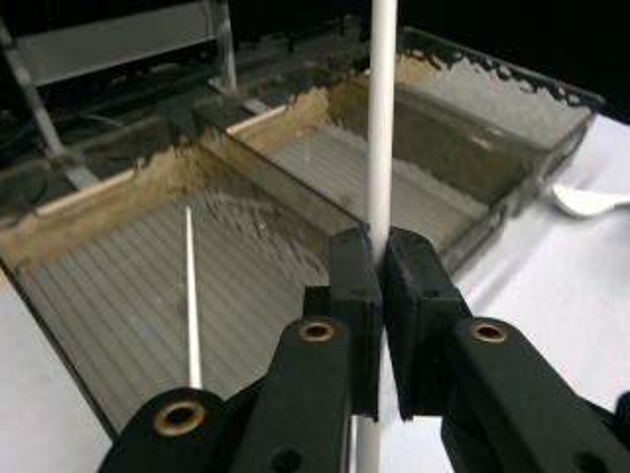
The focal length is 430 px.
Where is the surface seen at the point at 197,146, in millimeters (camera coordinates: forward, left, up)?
(344, 92, 71)

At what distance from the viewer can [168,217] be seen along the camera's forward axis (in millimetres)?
386

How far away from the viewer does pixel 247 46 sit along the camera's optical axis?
2245 mm

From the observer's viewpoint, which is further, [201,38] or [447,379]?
[201,38]

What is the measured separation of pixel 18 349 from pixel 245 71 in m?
1.959

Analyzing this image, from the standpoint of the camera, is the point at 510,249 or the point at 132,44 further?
the point at 132,44

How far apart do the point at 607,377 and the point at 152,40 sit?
67.02 inches

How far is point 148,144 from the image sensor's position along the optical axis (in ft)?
1.209

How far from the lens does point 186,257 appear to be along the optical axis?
0.355 meters

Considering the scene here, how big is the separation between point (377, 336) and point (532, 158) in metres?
0.337

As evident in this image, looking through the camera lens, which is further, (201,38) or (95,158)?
(201,38)

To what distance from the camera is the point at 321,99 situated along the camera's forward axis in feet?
1.595

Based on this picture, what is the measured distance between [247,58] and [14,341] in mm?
2088

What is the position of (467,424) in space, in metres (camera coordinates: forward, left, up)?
(0.068, -0.025, -0.030)

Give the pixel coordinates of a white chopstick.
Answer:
[380, 119]

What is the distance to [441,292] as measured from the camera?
77 mm

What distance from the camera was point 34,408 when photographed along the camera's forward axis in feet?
0.881

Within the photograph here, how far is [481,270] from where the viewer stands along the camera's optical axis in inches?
13.96
